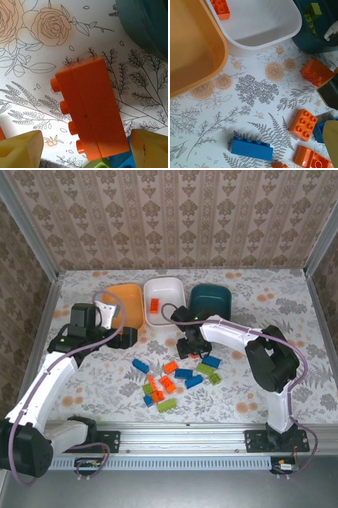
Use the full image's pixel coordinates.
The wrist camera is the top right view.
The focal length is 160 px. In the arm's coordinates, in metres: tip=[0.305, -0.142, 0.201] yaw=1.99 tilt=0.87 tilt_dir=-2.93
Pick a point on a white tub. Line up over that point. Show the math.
White tub: pixel (264, 14)
Going straight down, the gripper lands at: (217, 133)
Error right in the image ~ 0.096 m
Error up in the image ~ 0.257 m
Image right, in the arm's axes = (cos(yaw), sin(yaw)) = (cos(1.99), sin(1.99)) = (-0.407, 0.913)
Image up, in the arm's axes = (-sin(yaw), cos(yaw)) = (-0.913, -0.407)
Move = error right * image right + error up * image up = 0.096 * (-0.407, 0.913) + 0.257 * (-0.913, -0.407) = (-0.274, -0.017) m
Target = tip + move = (0.305, -0.142) + (-0.274, -0.017) = (0.031, -0.159) m
Distance to move = sqrt((-0.274)**2 + (-0.017)**2) = 0.275 m
Already lined up (within 0.02 m)? 0.275 >= 0.02, so no
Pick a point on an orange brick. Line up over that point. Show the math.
Orange brick: pixel (218, 3)
Going straight down, the gripper lands at: (217, 133)
Error right in the image ~ -0.012 m
Error up in the image ~ 0.247 m
Image right, in the arm's axes = (cos(yaw), sin(yaw)) = (cos(1.99), sin(1.99)) = (-0.407, 0.913)
Image up, in the arm's axes = (-sin(yaw), cos(yaw)) = (-0.913, -0.407)
Move = error right * image right + error up * image up = -0.012 * (-0.407, 0.913) + 0.247 * (-0.913, -0.407) = (-0.221, -0.111) m
Target = tip + move = (0.305, -0.142) + (-0.221, -0.111) = (0.084, -0.253) m
Distance to move = sqrt((-0.221)**2 + (-0.111)**2) = 0.247 m
Already lined up (within 0.02 m)? 0.247 >= 0.02, so no
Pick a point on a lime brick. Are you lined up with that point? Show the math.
Lime brick: pixel (312, 14)
Going straight down, the gripper lands at: (217, 133)
Error right in the image ~ 0.206 m
Error up in the image ~ 0.259 m
Image right, in the arm's axes = (cos(yaw), sin(yaw)) = (cos(1.99), sin(1.99)) = (-0.407, 0.913)
Image up, in the arm's axes = (-sin(yaw), cos(yaw)) = (-0.913, -0.407)
Move = error right * image right + error up * image up = 0.206 * (-0.407, 0.913) + 0.259 * (-0.913, -0.407) = (-0.320, 0.083) m
Target = tip + move = (0.305, -0.142) + (-0.320, 0.083) = (-0.015, -0.059) m
Distance to move = sqrt((-0.320)**2 + 0.083**2) = 0.331 m
Lined up (within 0.02 m)? 0.331 >= 0.02, so no
